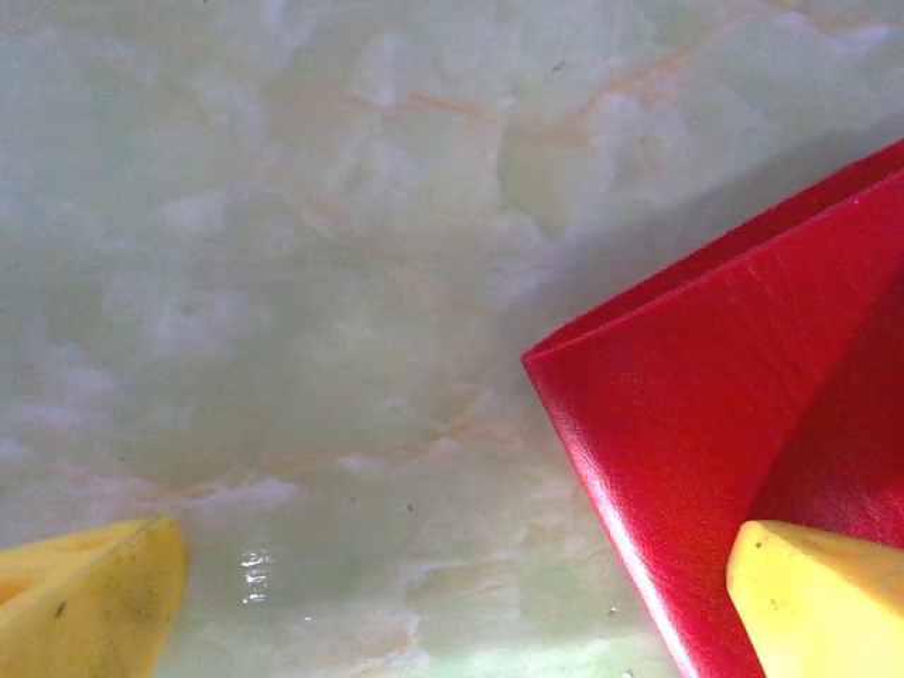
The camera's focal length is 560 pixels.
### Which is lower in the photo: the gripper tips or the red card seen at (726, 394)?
the gripper tips

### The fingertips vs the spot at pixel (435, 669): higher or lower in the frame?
higher

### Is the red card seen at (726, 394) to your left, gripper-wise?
no

